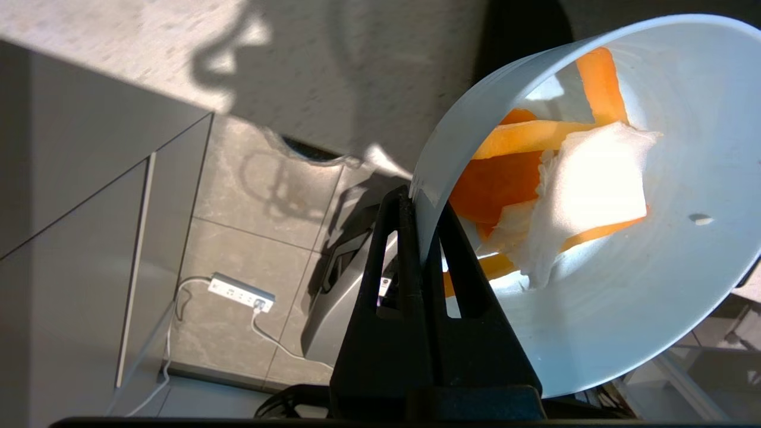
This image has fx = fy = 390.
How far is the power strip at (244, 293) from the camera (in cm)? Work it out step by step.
Actual span ≈ 21.2 cm
Edge pixels: (210, 280), (272, 304)
Span in the image = √((272 − 210)² + (304 − 280)²) = 66 px
Depth = focal length × actual span / span in the image = 390 × 21.2 / 66 = 125.3 cm
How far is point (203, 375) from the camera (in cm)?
146.1
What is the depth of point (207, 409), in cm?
130.9
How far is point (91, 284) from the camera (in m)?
0.551
